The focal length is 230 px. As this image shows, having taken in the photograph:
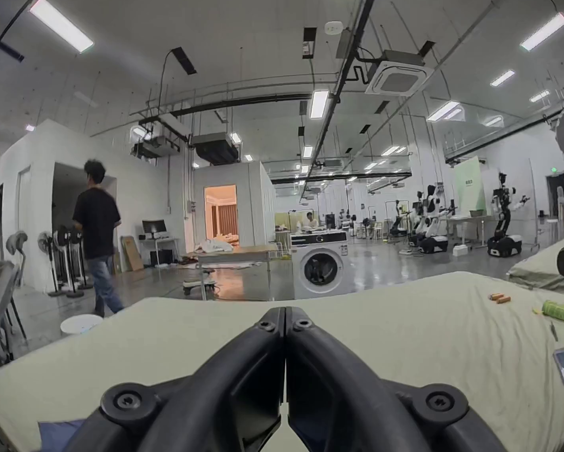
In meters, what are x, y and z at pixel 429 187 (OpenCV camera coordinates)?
(3.477, -0.856, 4.501)

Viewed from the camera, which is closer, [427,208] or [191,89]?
[427,208]

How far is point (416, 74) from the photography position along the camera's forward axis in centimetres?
278.3

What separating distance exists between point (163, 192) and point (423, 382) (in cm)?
764.1

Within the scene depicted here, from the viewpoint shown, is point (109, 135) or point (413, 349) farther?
point (109, 135)

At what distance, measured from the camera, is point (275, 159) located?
924.6cm

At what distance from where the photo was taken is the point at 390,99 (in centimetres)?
690.4

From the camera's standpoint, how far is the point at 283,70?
212.97 inches

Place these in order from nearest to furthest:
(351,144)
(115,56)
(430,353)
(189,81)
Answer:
(430,353)
(115,56)
(189,81)
(351,144)

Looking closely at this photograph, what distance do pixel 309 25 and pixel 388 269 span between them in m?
5.48

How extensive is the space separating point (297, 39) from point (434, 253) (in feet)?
19.75

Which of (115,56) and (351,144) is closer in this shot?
(115,56)

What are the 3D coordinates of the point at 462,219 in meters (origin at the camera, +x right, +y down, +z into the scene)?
(4.052, -0.082, 3.992)

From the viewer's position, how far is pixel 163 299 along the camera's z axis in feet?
3.85

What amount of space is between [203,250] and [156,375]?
185.3cm

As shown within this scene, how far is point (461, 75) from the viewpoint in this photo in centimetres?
465.6

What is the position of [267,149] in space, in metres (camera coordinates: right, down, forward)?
(-0.630, -3.230, 9.180)

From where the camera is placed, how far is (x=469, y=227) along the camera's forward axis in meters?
4.76

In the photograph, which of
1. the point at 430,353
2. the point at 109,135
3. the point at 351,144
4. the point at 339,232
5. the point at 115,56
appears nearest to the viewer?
the point at 430,353

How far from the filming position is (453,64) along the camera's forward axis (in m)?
4.25

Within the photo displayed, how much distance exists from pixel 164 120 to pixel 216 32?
93.60 inches

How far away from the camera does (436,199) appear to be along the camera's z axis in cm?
430.3

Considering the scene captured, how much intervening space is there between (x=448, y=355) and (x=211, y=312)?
98.5cm
